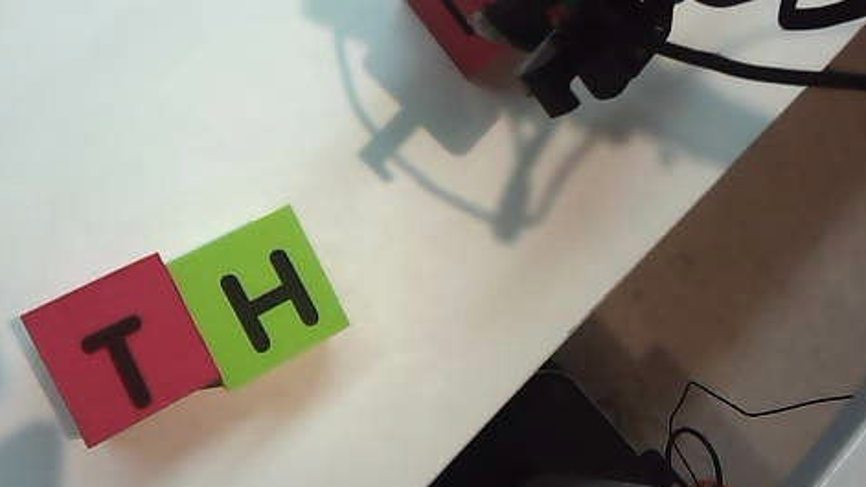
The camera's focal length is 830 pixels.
(1) To bring the red block near <118, 342> to the green block near <258, 293>, should the robot move it toward the left or the right side of the image?
Solution: Right
(2) Is the red block near <118, 342> narrow enough for the fingers, given they open to 0.02 metres?
Solution: No
(3) Would the green block near <258, 293> turn out too wide for fingers spreading to 0.036 metres?
Solution: Yes
